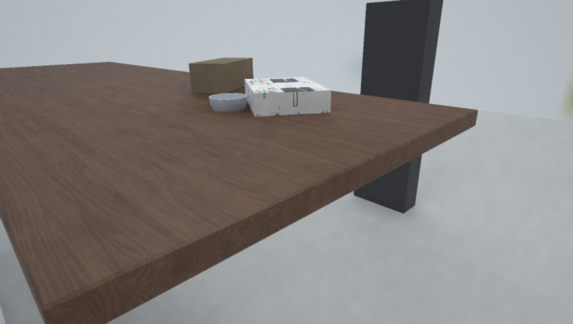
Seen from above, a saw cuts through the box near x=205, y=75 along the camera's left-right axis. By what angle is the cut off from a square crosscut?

about 14°

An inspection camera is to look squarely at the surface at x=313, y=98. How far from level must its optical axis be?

about 0°

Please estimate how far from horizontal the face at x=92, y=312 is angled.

about 90°

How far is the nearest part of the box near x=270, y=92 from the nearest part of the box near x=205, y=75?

about 3.0 inches

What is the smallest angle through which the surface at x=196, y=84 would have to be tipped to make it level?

about 90°

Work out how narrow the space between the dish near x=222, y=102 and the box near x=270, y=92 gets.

about 0.2 inches

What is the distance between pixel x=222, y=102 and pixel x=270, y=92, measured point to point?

about 3.7 inches

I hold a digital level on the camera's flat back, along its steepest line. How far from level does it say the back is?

about 69°

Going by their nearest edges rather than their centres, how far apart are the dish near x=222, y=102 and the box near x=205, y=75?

about 5.1 inches

